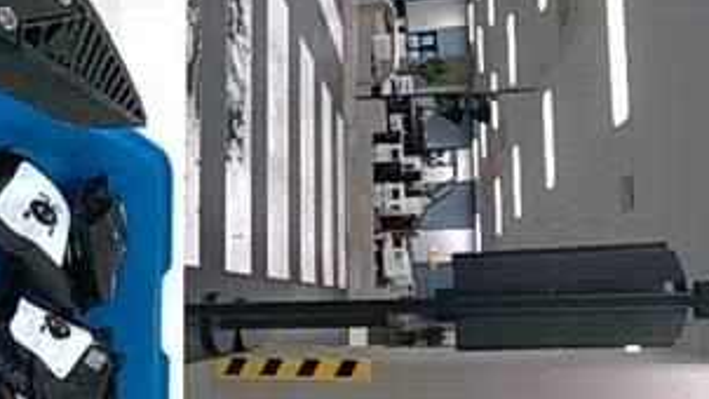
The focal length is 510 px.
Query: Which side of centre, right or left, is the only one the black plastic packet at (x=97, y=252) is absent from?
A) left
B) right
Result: B)
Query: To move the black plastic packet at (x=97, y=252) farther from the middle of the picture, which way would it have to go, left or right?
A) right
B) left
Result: B)
